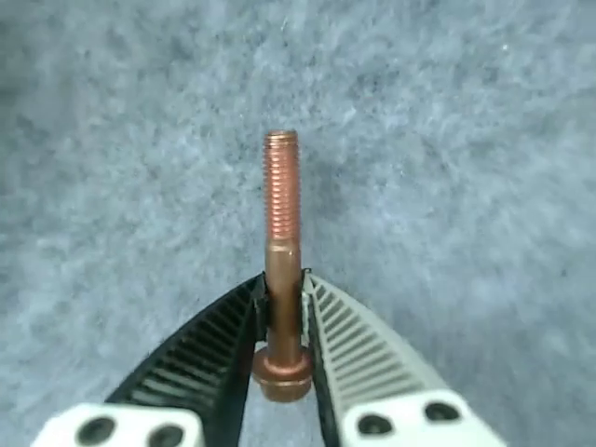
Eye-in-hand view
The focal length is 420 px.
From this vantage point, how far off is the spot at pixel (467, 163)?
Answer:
approx. 12.1 centimeters
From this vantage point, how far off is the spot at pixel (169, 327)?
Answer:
approx. 14.2 centimeters
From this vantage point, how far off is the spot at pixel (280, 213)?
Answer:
approx. 11.1 centimeters
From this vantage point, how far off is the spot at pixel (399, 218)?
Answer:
approx. 12.7 centimeters
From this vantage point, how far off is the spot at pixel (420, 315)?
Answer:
approx. 13.6 centimeters
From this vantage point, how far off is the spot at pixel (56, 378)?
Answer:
approx. 15.1 centimeters
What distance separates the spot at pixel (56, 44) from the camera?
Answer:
approx. 11.7 centimeters
